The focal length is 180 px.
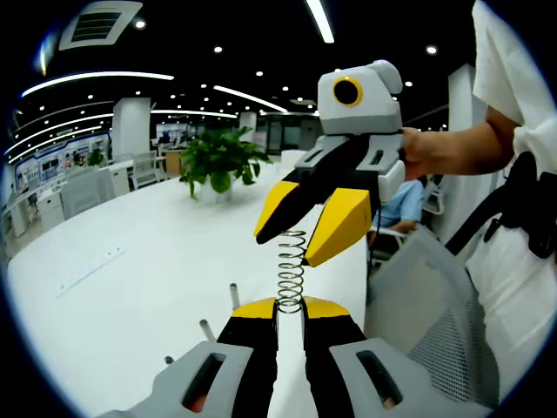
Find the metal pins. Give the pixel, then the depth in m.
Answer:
(233, 294), 0.255 m

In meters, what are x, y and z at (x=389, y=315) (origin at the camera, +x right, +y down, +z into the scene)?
(0.176, 0.174, 0.240)

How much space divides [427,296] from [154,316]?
441 millimetres

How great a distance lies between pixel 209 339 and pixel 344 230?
23.5 centimetres

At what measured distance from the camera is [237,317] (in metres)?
0.08

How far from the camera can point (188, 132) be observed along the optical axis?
5.25 metres

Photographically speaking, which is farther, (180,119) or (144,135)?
(180,119)

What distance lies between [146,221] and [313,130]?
5.47 m

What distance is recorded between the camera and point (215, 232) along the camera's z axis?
50.4 cm

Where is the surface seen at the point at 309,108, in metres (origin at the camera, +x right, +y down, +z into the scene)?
(0.768, -3.321, 5.187)

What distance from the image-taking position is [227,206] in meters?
0.68

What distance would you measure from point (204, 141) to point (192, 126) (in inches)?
237.60

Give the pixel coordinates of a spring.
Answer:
[291, 266]

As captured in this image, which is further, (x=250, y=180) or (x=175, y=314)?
(x=250, y=180)

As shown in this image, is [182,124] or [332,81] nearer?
[332,81]

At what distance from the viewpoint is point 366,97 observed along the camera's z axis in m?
0.12

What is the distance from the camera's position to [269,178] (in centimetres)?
114.6

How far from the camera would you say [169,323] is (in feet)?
0.71

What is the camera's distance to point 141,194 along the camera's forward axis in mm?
768
